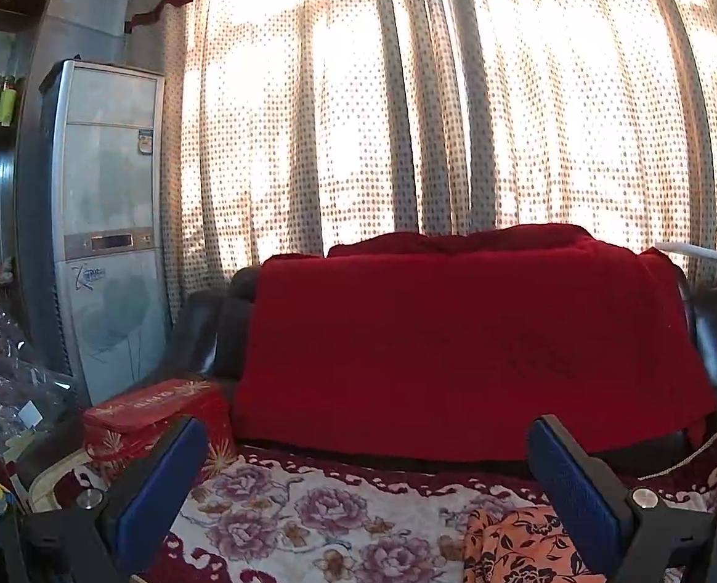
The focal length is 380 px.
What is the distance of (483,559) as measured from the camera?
1.477 feet

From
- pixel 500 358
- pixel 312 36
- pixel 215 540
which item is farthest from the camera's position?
pixel 312 36

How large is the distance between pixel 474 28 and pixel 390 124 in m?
0.406

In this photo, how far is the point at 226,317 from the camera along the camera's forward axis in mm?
1125

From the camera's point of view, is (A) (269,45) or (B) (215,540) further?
(A) (269,45)

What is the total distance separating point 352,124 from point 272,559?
112.9 cm

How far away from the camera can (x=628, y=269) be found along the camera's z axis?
2.470 feet

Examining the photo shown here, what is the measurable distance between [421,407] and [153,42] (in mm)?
1878

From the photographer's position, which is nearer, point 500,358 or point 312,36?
point 500,358

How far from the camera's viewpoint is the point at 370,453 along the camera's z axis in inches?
32.34

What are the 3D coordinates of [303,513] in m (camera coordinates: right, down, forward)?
(-0.109, 0.435, 0.651)

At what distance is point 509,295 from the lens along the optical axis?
2.722 feet

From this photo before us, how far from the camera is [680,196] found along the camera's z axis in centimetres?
83.6

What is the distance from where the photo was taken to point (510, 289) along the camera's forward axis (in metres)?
0.832

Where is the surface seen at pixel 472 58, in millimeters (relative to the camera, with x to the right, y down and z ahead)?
(325, -675, 912)

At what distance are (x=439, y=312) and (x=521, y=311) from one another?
7.62 inches

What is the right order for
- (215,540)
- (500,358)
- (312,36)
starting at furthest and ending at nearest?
(312,36)
(500,358)
(215,540)

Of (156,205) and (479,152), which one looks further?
(156,205)

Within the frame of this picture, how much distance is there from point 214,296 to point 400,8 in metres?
1.136

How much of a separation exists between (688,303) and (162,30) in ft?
7.388

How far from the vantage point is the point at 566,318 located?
0.774 metres

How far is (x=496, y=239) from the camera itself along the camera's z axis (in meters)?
0.950

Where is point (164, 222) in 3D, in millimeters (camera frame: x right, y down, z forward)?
(-779, -285, 1373)
